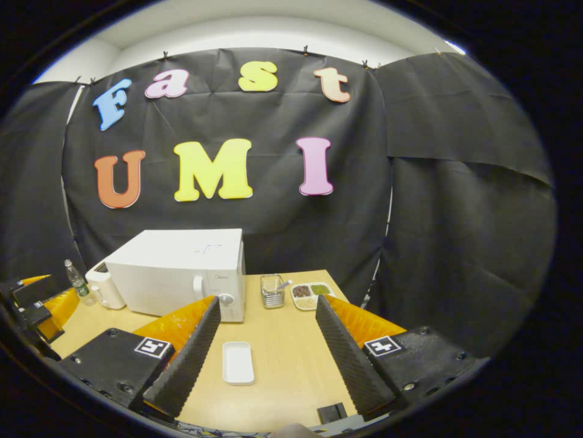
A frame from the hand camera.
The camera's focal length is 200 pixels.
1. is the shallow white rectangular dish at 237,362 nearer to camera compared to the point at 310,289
yes
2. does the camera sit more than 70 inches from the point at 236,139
no
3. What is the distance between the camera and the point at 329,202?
35.6 inches
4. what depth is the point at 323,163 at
33.3 inches
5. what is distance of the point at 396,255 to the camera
36.4 inches
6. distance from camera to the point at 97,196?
23.5 inches
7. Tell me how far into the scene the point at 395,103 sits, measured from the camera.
27.9 inches
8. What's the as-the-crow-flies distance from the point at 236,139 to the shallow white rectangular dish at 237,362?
36.1 inches
